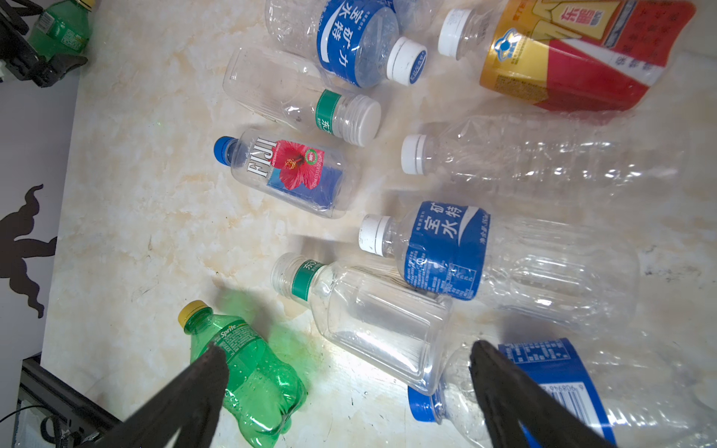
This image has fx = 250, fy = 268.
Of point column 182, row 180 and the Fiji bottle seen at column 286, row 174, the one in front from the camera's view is the Fiji bottle seen at column 286, row 174.
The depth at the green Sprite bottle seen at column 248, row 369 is 234 millimeters.
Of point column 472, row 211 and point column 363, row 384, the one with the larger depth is point column 363, row 384.
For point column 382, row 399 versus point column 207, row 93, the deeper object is point column 207, row 93.
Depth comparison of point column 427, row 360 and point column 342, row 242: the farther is point column 342, row 242.
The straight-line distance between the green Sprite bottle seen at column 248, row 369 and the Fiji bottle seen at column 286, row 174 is 173 millimeters.
